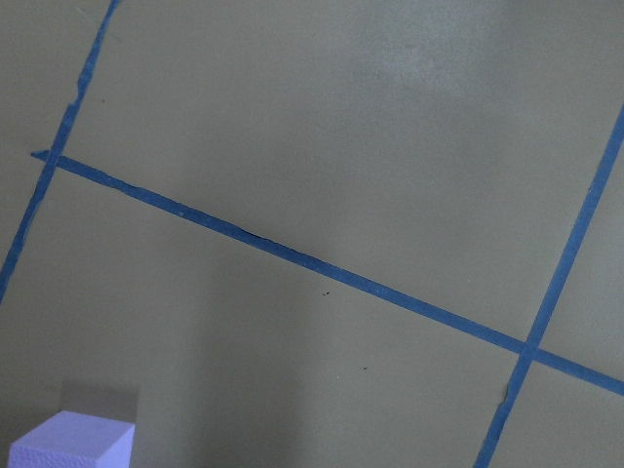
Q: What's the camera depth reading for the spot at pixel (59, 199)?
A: The range from the camera to the spot at pixel (59, 199) is 0.358 m.
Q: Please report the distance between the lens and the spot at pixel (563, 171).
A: The distance between the lens and the spot at pixel (563, 171) is 0.344 m.
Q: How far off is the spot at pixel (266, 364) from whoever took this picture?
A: The spot at pixel (266, 364) has a depth from the camera of 0.351 m.
